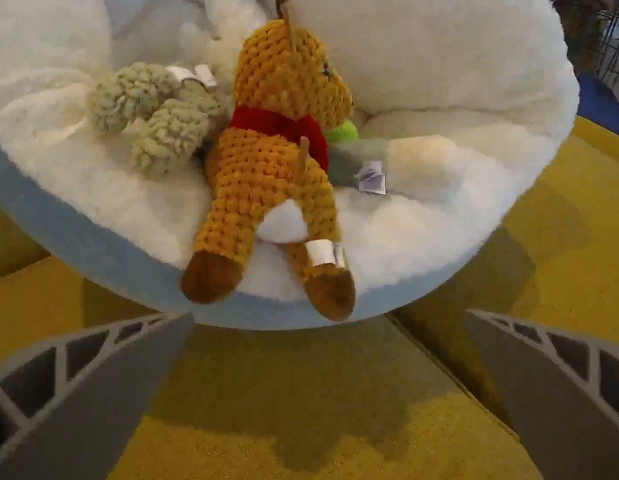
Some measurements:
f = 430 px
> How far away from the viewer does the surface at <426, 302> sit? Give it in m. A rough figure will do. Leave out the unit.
0.42
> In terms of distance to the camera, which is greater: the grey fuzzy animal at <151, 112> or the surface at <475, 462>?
surface at <475, 462>
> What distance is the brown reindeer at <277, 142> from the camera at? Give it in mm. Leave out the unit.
222
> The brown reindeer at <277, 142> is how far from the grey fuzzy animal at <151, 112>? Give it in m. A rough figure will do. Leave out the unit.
0.07
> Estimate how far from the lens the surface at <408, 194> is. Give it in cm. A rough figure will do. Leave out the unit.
30
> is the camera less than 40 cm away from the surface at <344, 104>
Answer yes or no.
Yes.
